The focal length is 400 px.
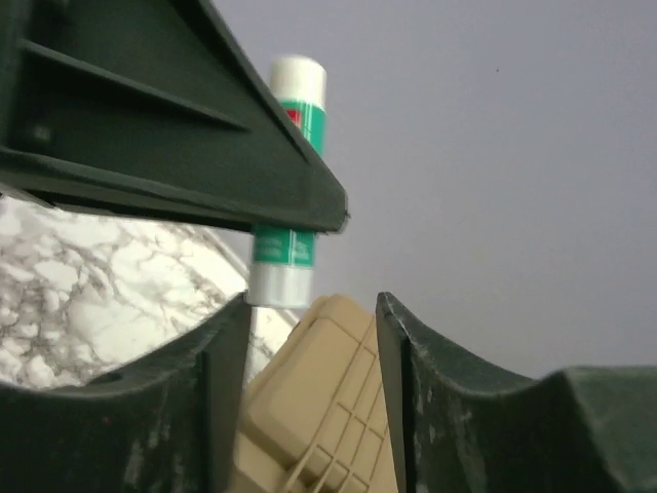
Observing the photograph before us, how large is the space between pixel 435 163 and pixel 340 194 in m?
0.472

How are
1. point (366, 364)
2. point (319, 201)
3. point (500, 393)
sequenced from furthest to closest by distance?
point (366, 364), point (319, 201), point (500, 393)

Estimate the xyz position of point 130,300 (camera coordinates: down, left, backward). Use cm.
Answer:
(7.2, 28.6, -56.9)

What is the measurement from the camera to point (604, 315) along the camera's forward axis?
1.669 ft

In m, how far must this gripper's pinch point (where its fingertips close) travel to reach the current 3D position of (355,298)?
0.530

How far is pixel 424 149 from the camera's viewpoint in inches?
21.85

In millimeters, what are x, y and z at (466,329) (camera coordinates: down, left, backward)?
(119, -201, -599)

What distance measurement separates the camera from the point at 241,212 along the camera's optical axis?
101mm

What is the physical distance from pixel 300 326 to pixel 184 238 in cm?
37.1

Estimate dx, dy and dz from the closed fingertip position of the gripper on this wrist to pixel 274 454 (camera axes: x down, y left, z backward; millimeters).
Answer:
(140, 39, -162)

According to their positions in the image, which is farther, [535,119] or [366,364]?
[535,119]

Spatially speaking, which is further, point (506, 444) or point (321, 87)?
point (321, 87)

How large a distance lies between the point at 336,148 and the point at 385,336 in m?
0.529

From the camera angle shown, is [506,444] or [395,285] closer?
[506,444]

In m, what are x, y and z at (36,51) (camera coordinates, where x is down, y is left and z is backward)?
(-0.038, 0.056, -0.076)

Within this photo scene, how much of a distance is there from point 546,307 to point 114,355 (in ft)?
1.857

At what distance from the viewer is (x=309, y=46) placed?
0.590m

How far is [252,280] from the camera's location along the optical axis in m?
0.114

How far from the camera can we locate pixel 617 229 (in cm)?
47.6

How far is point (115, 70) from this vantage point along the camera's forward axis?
9.2 cm

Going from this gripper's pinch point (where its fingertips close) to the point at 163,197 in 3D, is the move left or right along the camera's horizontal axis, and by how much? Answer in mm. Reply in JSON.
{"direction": "left", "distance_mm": 32}

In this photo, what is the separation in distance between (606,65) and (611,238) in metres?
0.199

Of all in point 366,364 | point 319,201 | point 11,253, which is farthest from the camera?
point 11,253

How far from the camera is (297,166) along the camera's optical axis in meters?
0.109

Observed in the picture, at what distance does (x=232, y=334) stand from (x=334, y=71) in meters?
0.551

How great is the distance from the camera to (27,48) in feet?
0.247

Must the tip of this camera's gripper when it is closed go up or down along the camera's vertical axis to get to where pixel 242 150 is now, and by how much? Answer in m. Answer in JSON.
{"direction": "up", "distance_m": 0.045}
